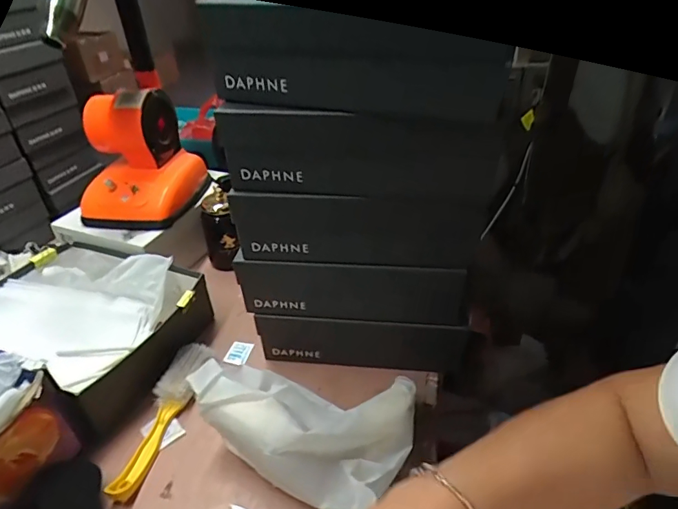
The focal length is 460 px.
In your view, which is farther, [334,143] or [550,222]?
[550,222]

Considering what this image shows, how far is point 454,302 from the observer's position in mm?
574

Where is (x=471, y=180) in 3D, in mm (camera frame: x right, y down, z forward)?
(168, -93, 576)

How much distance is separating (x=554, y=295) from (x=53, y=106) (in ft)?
3.766

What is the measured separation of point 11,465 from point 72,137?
0.735m

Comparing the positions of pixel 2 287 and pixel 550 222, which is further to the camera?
pixel 550 222

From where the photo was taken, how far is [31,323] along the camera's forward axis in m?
0.691

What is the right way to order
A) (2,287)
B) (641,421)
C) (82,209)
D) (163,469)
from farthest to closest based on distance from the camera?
(82,209), (2,287), (163,469), (641,421)

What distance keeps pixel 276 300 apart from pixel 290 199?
0.160 meters

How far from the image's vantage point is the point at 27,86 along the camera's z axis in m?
0.873

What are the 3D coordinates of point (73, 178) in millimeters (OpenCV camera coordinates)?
(-619, -177, 1062)

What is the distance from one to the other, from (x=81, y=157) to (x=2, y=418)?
72.7cm

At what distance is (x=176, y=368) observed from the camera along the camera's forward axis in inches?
25.63

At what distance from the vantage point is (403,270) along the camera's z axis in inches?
22.07

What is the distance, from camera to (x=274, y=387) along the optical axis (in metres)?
0.599

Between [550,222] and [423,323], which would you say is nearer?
[423,323]

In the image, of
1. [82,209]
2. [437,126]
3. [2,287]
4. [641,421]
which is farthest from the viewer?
[82,209]

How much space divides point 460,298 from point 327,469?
0.255 m

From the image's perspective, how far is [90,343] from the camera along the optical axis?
2.284ft

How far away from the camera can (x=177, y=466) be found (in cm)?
56.8

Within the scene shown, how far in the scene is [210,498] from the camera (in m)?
0.536

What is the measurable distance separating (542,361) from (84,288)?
3.019 ft

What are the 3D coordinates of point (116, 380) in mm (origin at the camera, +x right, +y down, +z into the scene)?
(-332, 188, 679)
